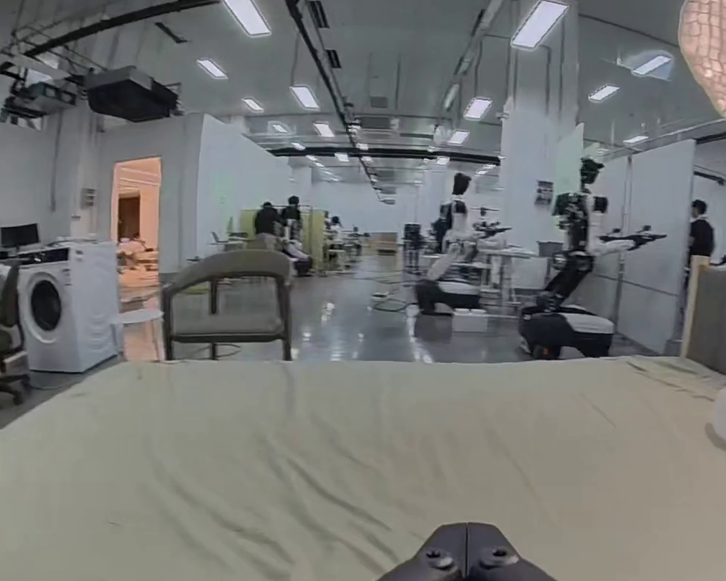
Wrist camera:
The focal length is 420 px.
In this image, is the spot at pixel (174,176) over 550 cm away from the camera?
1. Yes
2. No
1.
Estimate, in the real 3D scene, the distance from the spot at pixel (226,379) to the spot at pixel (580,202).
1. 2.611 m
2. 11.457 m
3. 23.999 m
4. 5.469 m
1.
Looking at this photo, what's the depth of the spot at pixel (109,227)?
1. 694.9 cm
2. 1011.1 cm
1.
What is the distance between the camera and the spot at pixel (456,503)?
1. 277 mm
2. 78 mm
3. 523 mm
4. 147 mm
3.
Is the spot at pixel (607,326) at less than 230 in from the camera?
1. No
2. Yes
2.
